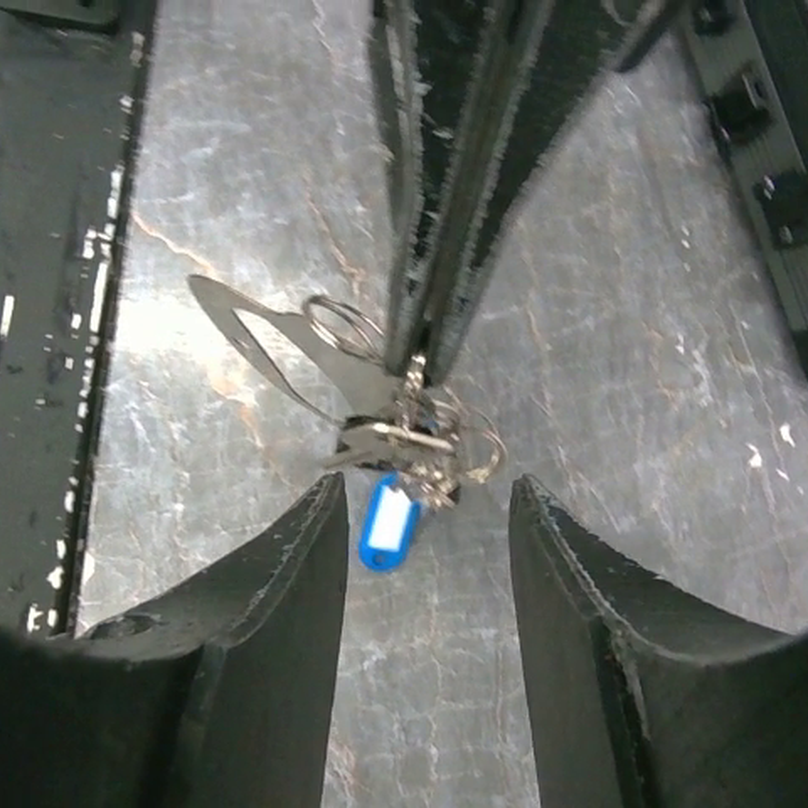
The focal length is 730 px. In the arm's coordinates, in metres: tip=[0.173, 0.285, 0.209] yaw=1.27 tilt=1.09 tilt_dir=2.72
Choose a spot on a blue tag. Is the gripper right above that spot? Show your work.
Blue tag: pixel (393, 517)
Where the gripper would land: (341, 518)
Gap right in the image ~ 0.021 m
Gap up in the image ~ 0.000 m
Image right, in the arm's axes = (cos(yaw), sin(yaw)) = (cos(1.27), sin(1.27)) = (0.296, 0.955)
Image up, in the arm's axes = (-sin(yaw), cos(yaw)) = (-0.955, 0.296)
Move = gap right * image right + gap up * image up = 0.021 * (0.296, 0.955) + 0.000 * (-0.955, 0.296) = (0.006, 0.020) m
New position = tip + move = (0.173, 0.285) + (0.006, 0.020) = (0.179, 0.305) m
Distance to move = sqrt(0.006**2 + 0.020**2) = 0.021 m
Lined up (within 0.02 m)? 0.021 >= 0.02, so no
